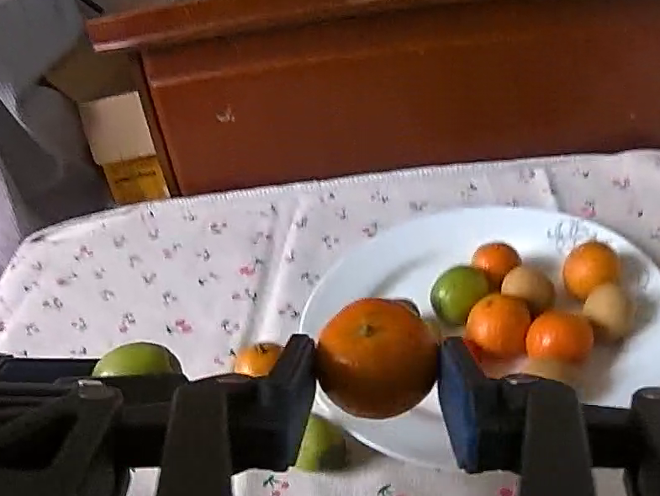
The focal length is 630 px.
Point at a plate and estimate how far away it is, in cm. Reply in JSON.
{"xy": [651, 353], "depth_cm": 28.6}
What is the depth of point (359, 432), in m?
0.27
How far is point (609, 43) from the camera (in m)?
0.43
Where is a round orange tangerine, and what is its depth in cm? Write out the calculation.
Position in the image: (378, 357)
Endpoints: (373, 419), (379, 298)
Apparent span = √((379 − 373)² + (419 − 298)²) = 121 px
True span ≈ 2.8 cm
Depth = focal length × true span ÷ apparent span = 630 × 2.8 ÷ 121 = 14.6 cm
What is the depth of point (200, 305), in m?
0.40
